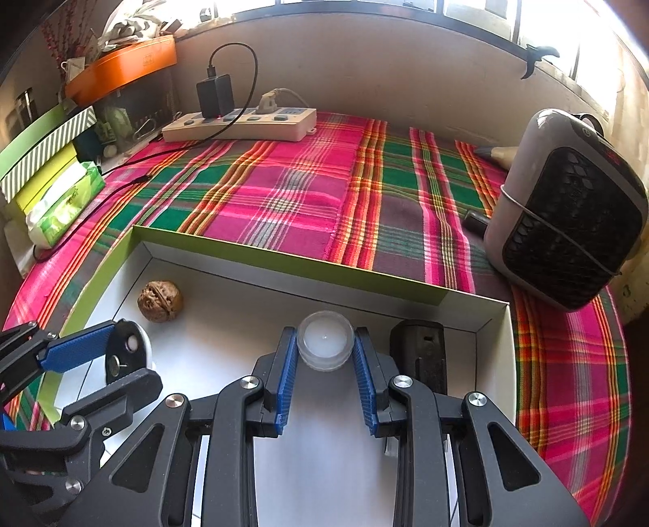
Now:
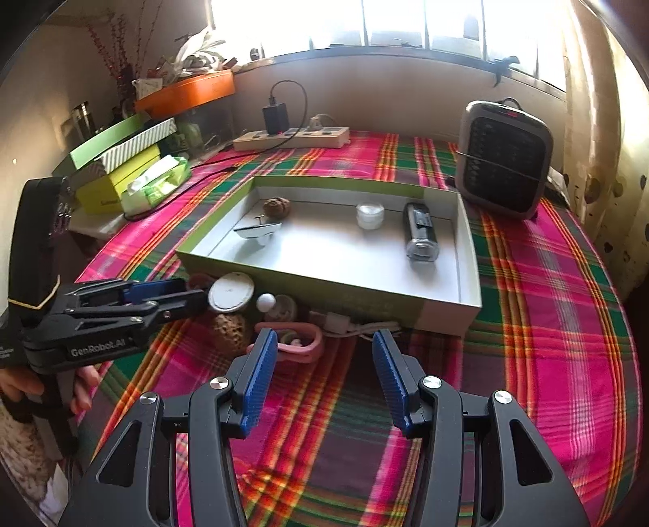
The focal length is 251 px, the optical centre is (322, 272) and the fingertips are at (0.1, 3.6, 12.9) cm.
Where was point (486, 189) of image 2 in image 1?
[532, 268]
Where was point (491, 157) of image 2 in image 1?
[561, 220]
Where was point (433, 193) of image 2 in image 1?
[459, 300]
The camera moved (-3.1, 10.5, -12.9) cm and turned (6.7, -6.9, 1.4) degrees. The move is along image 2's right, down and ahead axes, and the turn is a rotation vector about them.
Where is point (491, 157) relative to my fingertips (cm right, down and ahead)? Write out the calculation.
Same point in image 1: (561, 220)
Lens distortion: too large to triangulate
Estimated depth ~ 21.0 cm
Right of the camera ~ 18.9 cm
Down from the camera ~ -12.8 cm
From the fingertips = (right, down, depth) - fingertips = (18.9, -12.8, 21.0) - (0.1, 3.6, 12.9) = (18.8, -16.4, 8.1) cm
If I closed now, would that point be between the fingertips? no
